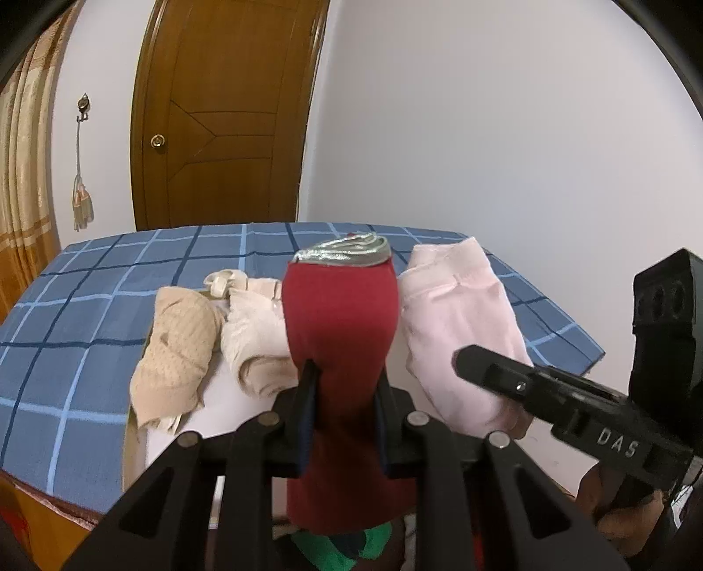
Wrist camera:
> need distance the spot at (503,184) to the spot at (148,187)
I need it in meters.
1.388
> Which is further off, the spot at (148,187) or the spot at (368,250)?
spot at (148,187)
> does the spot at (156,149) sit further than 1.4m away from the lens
no
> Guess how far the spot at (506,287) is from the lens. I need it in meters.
0.522
